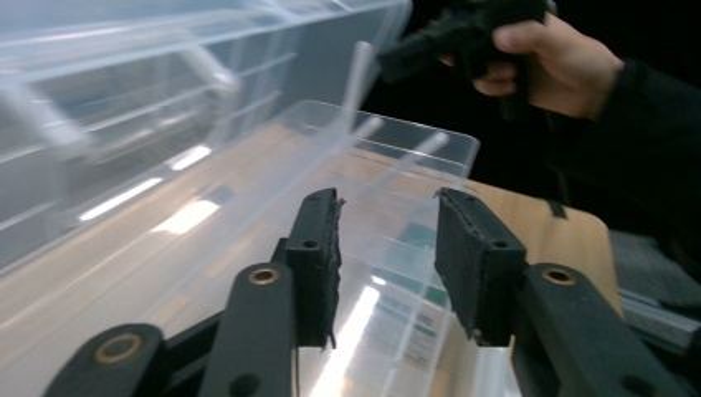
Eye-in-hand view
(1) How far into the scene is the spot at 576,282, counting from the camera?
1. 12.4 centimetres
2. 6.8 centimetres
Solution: 2
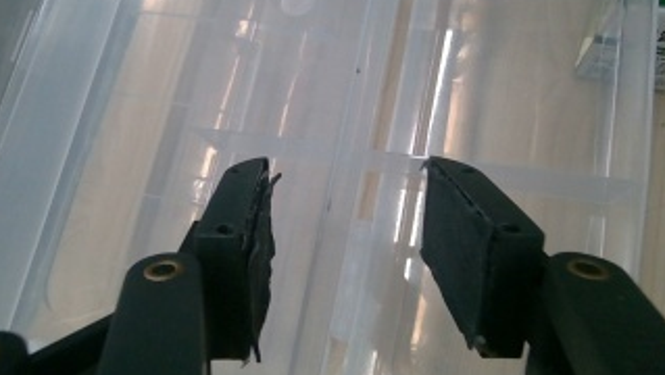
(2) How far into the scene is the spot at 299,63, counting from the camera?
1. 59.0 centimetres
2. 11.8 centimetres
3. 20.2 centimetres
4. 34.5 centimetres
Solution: 4
